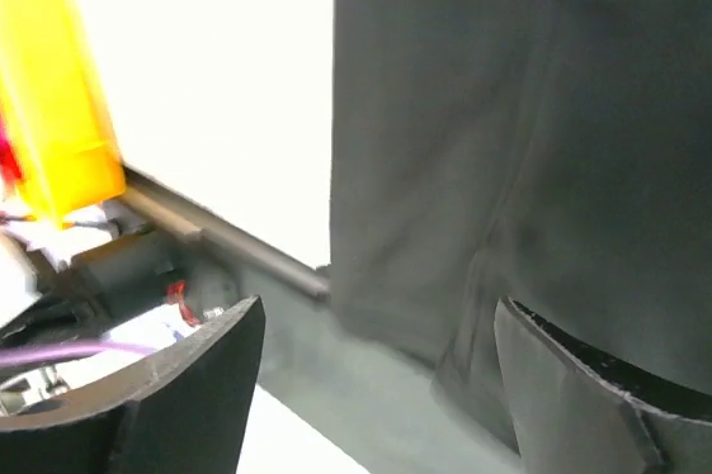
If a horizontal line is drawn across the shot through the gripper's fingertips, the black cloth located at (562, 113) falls above it.
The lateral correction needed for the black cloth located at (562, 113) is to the right.
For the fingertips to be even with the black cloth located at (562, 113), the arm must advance 2.1 inches.
